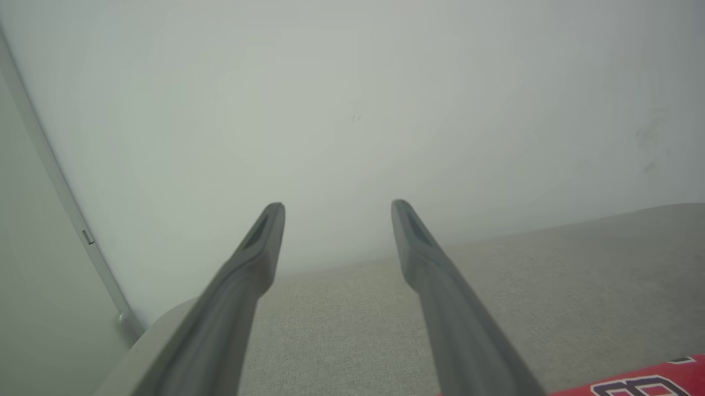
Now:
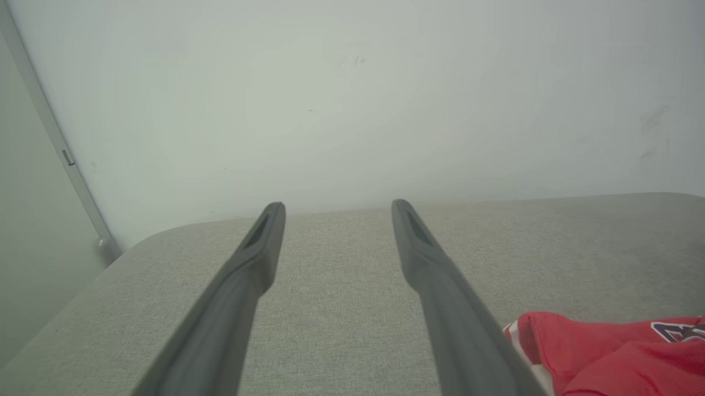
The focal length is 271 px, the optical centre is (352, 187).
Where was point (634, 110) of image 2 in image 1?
[627, 127]
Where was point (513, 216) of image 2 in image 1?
[527, 252]
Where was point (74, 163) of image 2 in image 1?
[93, 241]
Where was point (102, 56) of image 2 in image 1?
[118, 142]
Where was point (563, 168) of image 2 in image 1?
[569, 191]
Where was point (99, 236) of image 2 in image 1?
[118, 311]
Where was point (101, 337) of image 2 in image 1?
out of view
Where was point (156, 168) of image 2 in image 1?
[172, 238]
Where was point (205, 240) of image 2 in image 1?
hidden
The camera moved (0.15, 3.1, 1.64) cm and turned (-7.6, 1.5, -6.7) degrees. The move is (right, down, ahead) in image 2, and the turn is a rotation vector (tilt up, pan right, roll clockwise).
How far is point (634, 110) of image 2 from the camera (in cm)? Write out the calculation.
Match in image 1: (627, 127)
Lens distortion: too large to triangulate
Depth ≈ 61.5 cm
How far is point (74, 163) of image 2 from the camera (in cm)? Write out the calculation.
Match in image 1: (93, 241)
Lens distortion: too large to triangulate
Depth ≈ 58.9 cm
